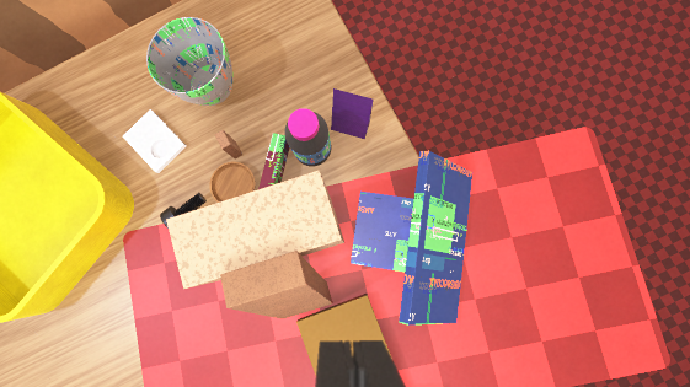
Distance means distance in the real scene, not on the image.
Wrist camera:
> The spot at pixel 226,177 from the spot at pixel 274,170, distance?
7.5 cm
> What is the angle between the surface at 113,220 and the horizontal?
90 degrees
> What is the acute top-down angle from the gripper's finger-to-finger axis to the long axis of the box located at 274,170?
76 degrees
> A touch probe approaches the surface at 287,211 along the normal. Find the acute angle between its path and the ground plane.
90 degrees
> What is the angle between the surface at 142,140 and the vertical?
90 degrees
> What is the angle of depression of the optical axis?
82 degrees
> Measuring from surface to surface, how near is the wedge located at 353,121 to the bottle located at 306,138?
0.9 cm
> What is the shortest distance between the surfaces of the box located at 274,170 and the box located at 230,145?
3.9 cm
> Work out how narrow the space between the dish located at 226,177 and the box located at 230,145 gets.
0.5 cm
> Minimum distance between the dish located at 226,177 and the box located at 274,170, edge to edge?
1.1 cm
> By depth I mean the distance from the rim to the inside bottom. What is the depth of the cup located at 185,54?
8.4 cm
